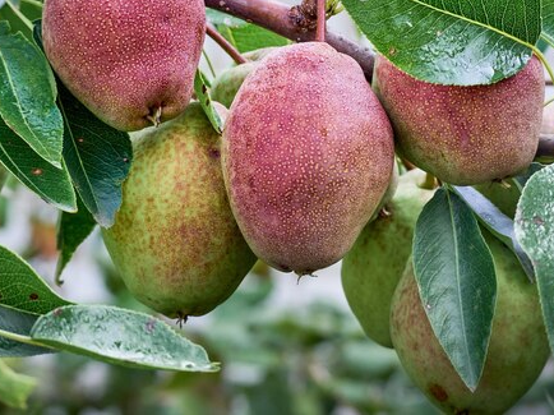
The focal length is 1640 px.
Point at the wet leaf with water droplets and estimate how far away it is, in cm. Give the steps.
Position in the image: (120, 339)
Endpoints: (38, 321), (217, 364)
Span in the image = √((217 − 38)² + (364 − 321)²) = 184 px
Actual span ≈ 6.4 cm
Distance from the camera = focal length × actual span / span in the image = 1640 × 6.4 / 184 = 57.0 cm
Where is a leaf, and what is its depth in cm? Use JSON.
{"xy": [449, 12], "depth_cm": 62.3}
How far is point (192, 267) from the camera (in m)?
0.65
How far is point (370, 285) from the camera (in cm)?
74.3
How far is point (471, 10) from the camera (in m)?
0.63
